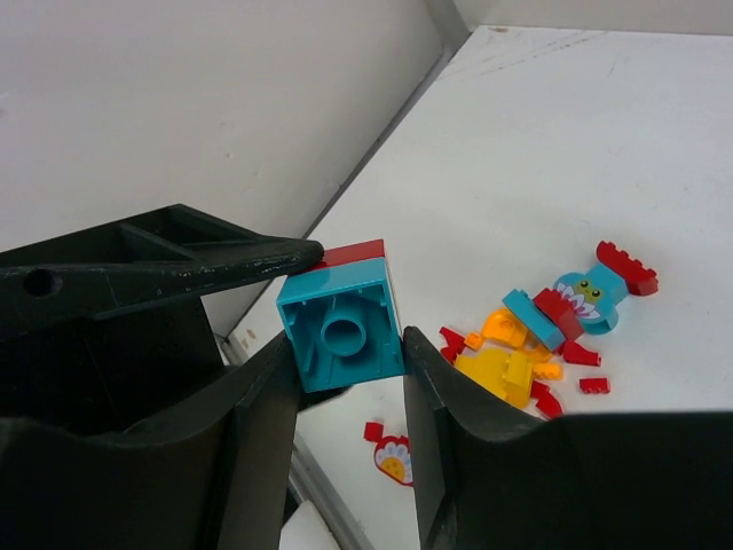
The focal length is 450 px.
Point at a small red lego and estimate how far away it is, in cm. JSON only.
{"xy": [589, 384], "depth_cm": 41.4}
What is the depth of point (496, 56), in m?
0.715
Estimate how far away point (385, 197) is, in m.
0.715
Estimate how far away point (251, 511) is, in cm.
8.2
